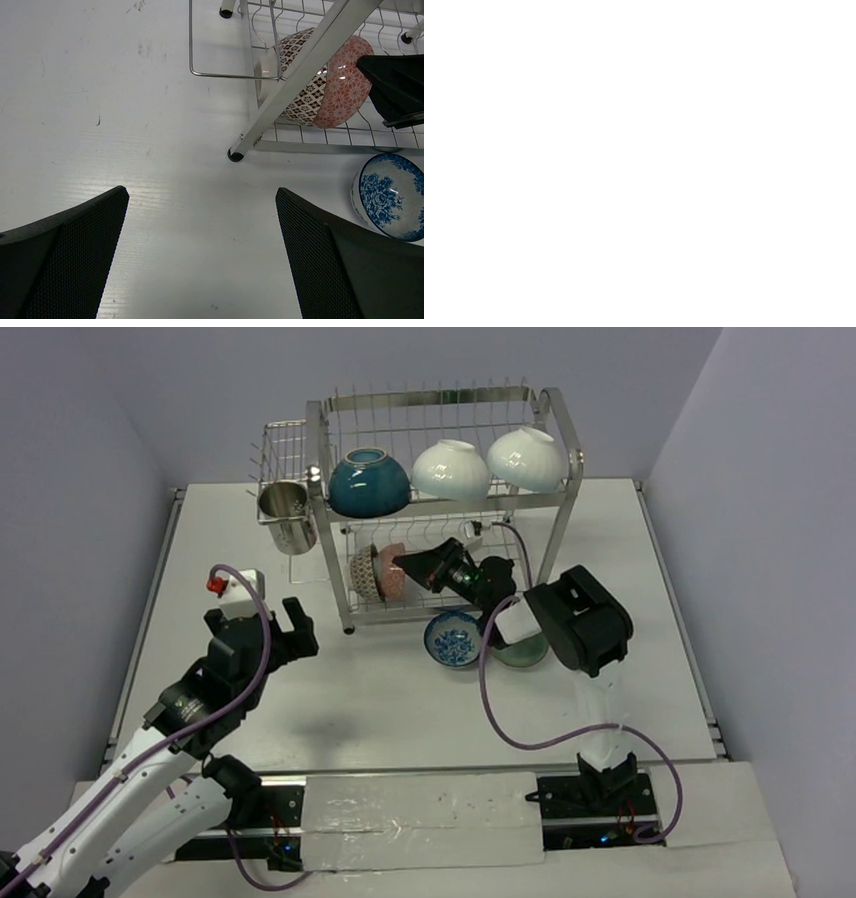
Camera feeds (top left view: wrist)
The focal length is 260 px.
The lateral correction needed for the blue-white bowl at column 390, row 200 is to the right.
